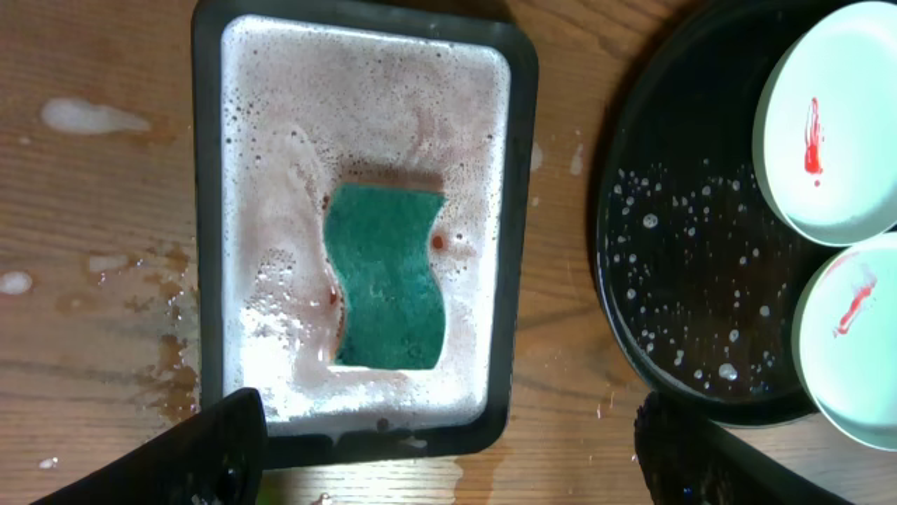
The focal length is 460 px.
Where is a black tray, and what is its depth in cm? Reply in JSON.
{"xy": [366, 446], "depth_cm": 29.9}
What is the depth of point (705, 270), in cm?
36.3
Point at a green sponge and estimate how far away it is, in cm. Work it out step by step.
Position in the image: (379, 223)
Edge pixels: (383, 186), (385, 367)
Size in the image = √((385 - 383)² + (367 - 186)²) = 181 px
Physical size ≈ 11.2 cm
Depth = focal length × physical size / size in the image = 460 × 11.2 / 181 = 28.5 cm
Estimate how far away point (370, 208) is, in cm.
26.9
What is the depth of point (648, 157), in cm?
33.4
